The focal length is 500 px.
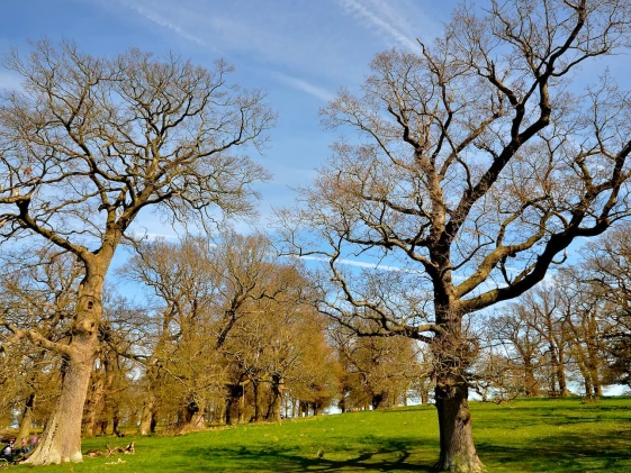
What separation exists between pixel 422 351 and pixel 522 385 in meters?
2.96

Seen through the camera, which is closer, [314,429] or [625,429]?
[625,429]

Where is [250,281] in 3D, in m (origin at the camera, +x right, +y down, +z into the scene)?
(-4.76, 3.27, 35.97)

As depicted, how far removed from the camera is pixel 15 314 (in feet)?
65.5

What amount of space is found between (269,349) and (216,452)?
513 inches

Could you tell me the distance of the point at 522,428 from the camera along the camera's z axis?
25.1 m

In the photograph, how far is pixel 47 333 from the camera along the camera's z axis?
21692 mm

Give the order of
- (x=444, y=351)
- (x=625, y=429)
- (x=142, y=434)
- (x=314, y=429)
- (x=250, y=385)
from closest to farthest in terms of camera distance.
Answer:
(x=444, y=351) < (x=625, y=429) < (x=314, y=429) < (x=142, y=434) < (x=250, y=385)

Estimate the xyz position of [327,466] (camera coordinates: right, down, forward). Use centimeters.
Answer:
(45, 859, 1848)

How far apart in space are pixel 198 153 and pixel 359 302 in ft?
40.3

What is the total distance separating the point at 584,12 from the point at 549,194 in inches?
210

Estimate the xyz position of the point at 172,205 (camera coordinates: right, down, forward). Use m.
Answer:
(-6.86, -1.51, 23.66)

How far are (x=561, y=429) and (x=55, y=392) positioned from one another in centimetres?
2746

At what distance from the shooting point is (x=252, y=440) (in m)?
26.2

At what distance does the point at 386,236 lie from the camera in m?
16.1

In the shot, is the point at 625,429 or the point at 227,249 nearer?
the point at 625,429

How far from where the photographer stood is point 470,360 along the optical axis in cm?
1432

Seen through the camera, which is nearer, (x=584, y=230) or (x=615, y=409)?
(x=584, y=230)

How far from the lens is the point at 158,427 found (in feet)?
147

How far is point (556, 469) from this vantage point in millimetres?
15507

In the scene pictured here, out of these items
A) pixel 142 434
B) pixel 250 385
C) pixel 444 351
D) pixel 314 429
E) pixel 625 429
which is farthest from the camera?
pixel 250 385

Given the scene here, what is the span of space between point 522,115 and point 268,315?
88.0 ft

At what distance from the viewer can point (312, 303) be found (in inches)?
656
